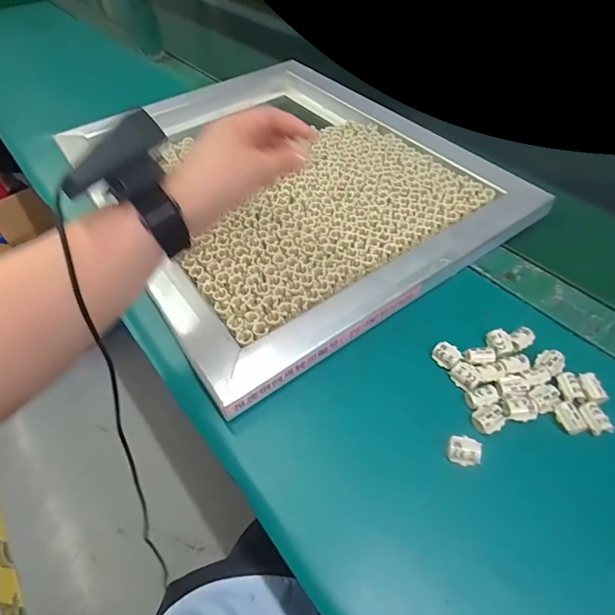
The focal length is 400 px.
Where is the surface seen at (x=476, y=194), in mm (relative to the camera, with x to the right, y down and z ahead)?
(191, -129, 457)

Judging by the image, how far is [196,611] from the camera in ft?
1.38

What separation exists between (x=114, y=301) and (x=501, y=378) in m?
0.30

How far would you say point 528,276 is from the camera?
407 millimetres

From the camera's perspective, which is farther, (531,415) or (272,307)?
(272,307)

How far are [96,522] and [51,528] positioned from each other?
13.1 centimetres

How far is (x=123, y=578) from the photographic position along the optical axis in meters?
0.92

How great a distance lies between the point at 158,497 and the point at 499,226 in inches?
39.32

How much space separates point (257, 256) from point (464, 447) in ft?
0.83

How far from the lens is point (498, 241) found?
0.43 meters

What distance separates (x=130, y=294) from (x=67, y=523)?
1.05 m

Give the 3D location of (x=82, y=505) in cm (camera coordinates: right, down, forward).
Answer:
(-59.4, 52.3, 106.4)

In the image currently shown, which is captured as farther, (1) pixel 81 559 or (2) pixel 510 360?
(1) pixel 81 559

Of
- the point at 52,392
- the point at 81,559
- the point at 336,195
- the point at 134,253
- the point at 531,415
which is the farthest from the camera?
the point at 52,392

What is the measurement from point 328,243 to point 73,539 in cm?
106.7

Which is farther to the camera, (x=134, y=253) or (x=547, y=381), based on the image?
(x=547, y=381)

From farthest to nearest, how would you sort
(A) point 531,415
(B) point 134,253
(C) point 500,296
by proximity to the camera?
(C) point 500,296 → (A) point 531,415 → (B) point 134,253

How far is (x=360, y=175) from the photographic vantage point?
49.0cm

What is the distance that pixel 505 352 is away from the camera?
0.34m

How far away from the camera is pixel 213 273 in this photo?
397 mm

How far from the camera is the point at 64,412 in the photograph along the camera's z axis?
1.24 metres

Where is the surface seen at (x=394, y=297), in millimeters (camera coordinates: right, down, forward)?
(79, -9, 367)

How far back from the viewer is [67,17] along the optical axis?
40.47 inches
